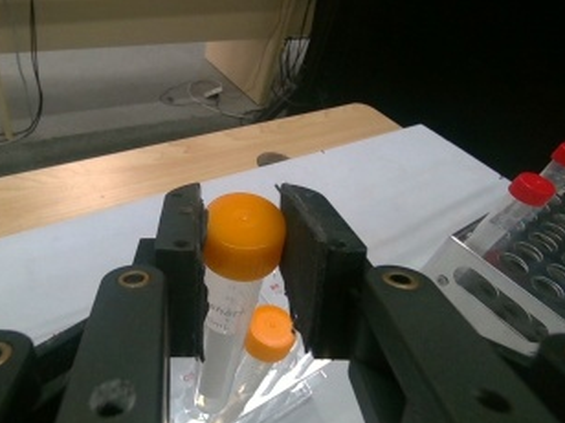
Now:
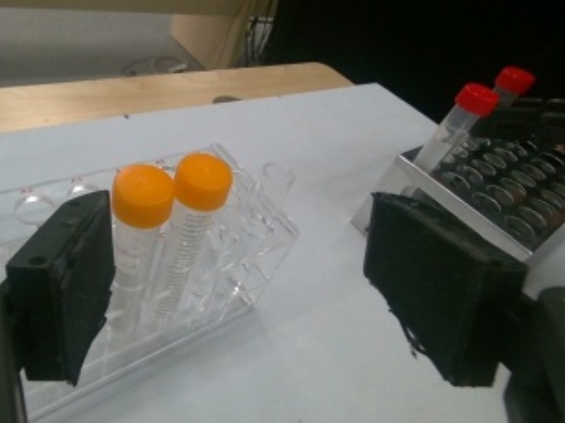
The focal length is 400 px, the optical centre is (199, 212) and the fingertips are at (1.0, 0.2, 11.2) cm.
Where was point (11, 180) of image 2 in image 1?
[79, 271]
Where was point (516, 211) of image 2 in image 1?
out of view
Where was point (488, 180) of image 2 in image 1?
[549, 258]
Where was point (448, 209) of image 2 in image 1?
[508, 296]
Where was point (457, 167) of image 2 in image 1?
[514, 245]
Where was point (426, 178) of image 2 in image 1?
[479, 261]
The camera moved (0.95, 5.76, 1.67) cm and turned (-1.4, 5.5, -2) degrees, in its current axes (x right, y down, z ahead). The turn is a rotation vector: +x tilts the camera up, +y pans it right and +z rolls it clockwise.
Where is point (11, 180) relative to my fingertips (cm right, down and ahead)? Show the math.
In image 1: (79, 271)
Lens distortion: small
Without the rotation = (79, 271) rotated by (1.4, -5.5, 2) degrees = (34, 258)
Shift in y = 258 - 180 = 78 px
Pixels from centre = 258 - 212 = 46 px
Depth = (focal length · move down - pixels from centre · move ahead) / shift = (400 · 5.76 - 46 · 1.67) / 78 = (2304 - 76.82) / 78 = 2227.18 / 78 = 28.6 cm
Right of the camera = (x - centre x) · depth / focal length = (11 - 199) · 28.6 / 400 = -13.4 cm
Down from the camera = (y - centre y) · depth / focal length = (180 - 212) · 28.6 / 400 = -2.3 cm
Offset = (right, down, depth) - fingertips = (-13.4, -2.3, 28.6) - (1.0, 0.2, 11.2) = (-14.4, -2.5, 17.4) cm
Would closing now pinch that exact spot? no
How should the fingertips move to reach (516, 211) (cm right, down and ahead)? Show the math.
In image 1: out of view, so can't triangulate
Estimated depth ≈ 26.8 cm
Right of the camera ≈ 21.5 cm
Down from the camera ≈ -0.1 cm
Offset = (right, down, depth) - fingertips = (21.5, -0.1, 26.8) - (1.0, 0.2, 11.2) = (20.5, -0.3, 15.6) cm
Would closing now pinch that exact spot? no
